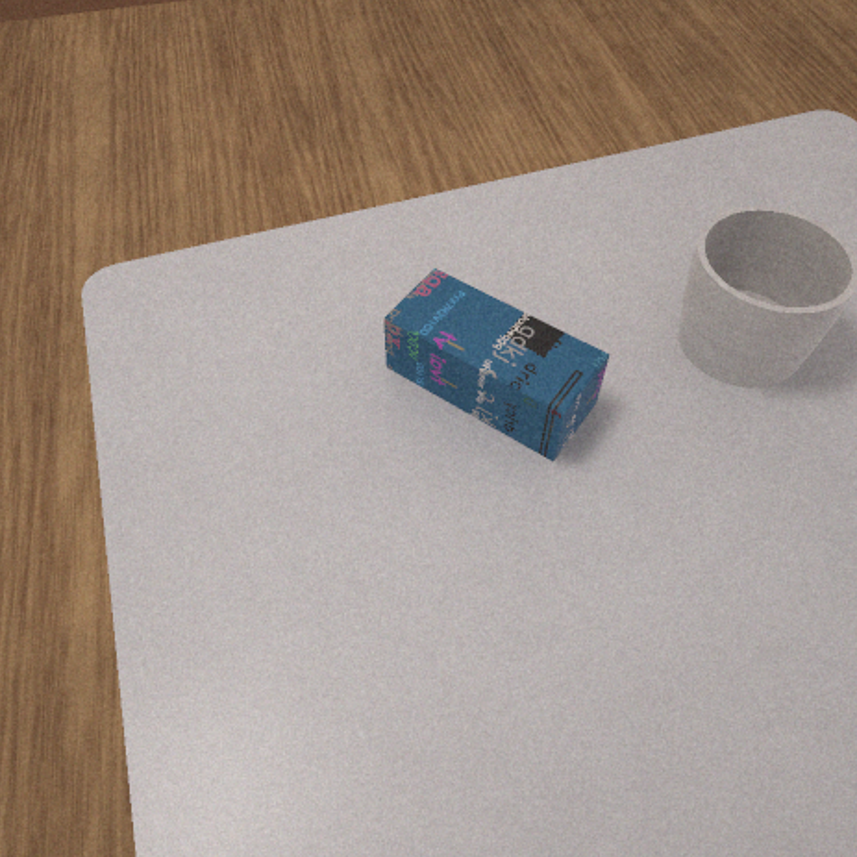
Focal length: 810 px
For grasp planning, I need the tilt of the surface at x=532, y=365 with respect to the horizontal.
0°.

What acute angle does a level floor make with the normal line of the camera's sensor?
55°.

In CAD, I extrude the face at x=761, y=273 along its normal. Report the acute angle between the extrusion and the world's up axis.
84°.

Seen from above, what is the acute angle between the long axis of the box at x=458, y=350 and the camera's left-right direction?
36°.

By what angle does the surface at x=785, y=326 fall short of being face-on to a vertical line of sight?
88°.

